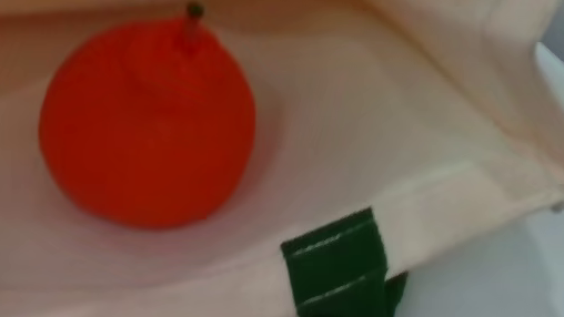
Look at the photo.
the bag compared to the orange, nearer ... the orange
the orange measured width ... 3.3 in
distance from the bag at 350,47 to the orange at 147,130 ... 5.2 in
